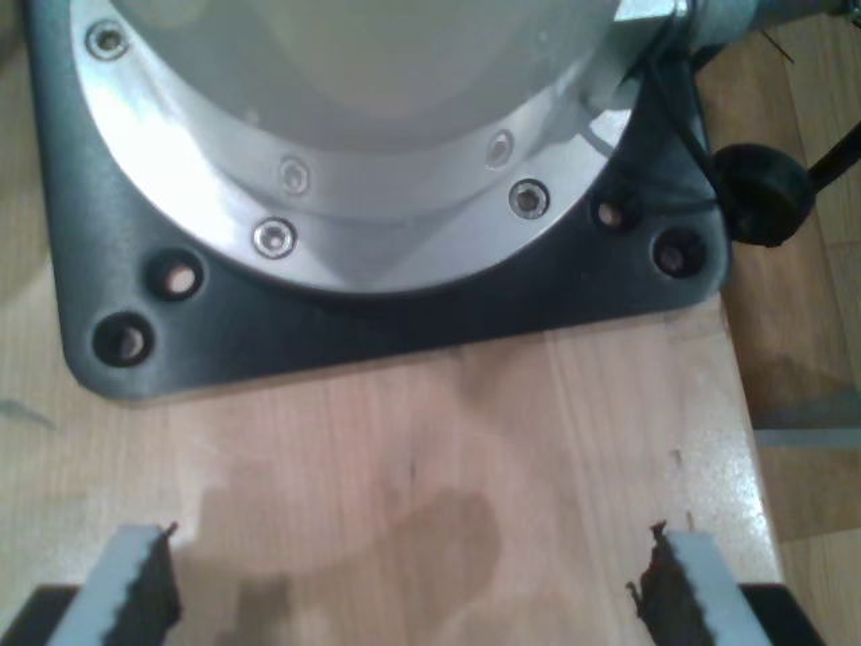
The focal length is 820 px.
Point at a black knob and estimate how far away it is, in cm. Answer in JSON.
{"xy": [760, 197], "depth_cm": 19.1}
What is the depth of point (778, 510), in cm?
94.9
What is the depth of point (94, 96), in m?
0.166
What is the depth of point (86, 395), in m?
0.177
